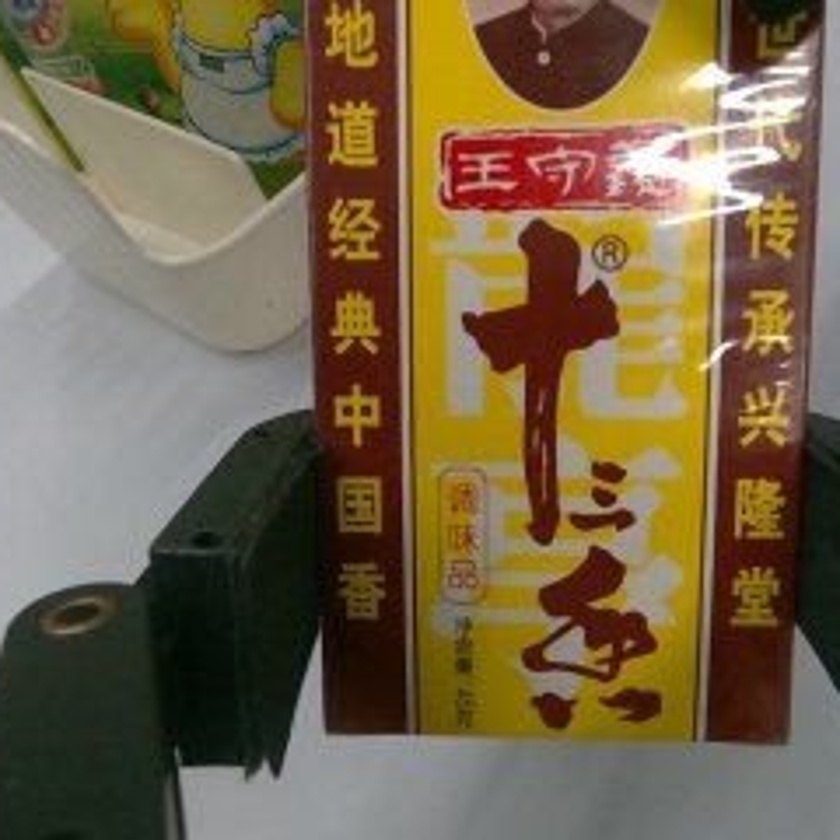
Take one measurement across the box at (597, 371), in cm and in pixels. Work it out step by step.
True size ≈ 5.2 cm
Opposite edges: (316, 371), (803, 371)
Size in pixels = 803 - 316 = 487 px
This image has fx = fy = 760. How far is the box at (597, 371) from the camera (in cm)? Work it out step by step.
Distance from the camera = focal length × true size / size in pixels = 760 × 5.2 / 487 = 8.1 cm
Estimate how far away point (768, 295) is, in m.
0.078
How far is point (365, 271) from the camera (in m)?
0.081
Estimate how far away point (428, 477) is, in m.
0.083
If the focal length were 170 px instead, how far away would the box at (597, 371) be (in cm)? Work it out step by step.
Distance from the camera = focal length × true size / size in pixels = 170 × 5.2 / 487 = 1.8 cm
